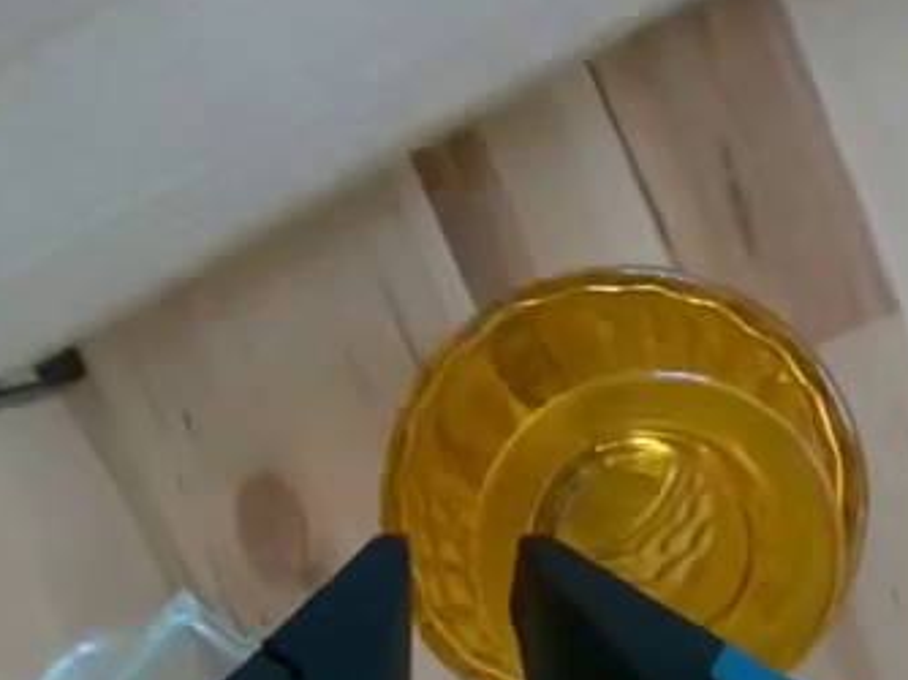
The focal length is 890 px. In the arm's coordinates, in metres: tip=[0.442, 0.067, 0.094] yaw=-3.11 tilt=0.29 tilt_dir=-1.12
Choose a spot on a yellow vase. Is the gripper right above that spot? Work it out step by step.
Yellow vase: at (629, 496)
Where the gripper would land: (482, 553)
Offset right in the image ~ 0.019 m
Offset up in the image ~ 0.008 m
Image right, in the arm's axes = (cos(yaw), sin(yaw)) = (cos(-3.11), sin(-3.11)) = (-1.000, -0.032)
Image up, in the arm's axes = (-sin(yaw), cos(yaw)) = (0.032, -1.000)
Move = offset right * image right + offset up * image up = 0.019 * (-1.000, -0.032) + 0.008 * (0.032, -1.000) = (-0.019, -0.009) m
Goal = tip + move = (0.442, 0.067) + (-0.019, -0.009) = (0.423, 0.058) m
Length of the move = sqrt((-0.019)**2 + (-0.009)**2) = 0.021 m
Lined up (within 0.02 m)? 0.021 >= 0.02, so no
